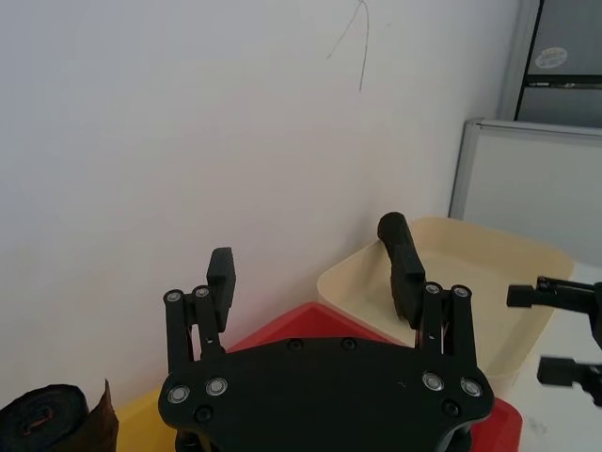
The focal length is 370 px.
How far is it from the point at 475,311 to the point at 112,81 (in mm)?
568

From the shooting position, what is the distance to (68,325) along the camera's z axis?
11.51 inches

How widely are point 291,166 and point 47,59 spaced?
0.262 metres

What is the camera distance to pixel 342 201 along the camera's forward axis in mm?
559

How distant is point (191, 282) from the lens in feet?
1.248

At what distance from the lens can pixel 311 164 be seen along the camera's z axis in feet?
1.560

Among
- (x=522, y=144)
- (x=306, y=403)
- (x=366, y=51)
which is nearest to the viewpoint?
(x=306, y=403)

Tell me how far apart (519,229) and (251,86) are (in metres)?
0.766

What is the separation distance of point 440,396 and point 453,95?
2.540 feet

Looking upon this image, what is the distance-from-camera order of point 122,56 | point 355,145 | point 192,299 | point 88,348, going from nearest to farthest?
1. point 192,299
2. point 122,56
3. point 88,348
4. point 355,145

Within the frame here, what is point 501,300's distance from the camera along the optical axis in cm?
59.7

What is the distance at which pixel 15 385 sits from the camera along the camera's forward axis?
27.2 cm

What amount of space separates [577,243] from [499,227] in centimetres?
15.5

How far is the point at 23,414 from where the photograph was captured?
194mm

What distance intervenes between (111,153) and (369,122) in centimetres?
37.5

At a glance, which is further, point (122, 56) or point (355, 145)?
point (355, 145)

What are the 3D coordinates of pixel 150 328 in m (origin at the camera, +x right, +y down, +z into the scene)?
(-0.144, 0.097, 0.354)

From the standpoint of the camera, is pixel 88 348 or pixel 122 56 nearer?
pixel 122 56

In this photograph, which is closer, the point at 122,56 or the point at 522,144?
the point at 122,56

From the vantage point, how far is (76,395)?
206 mm

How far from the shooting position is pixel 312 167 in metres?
0.479

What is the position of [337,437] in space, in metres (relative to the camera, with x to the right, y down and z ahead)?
(0.010, 0.054, 0.094)

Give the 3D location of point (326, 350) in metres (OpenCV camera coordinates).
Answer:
(0.009, 0.040, 0.119)
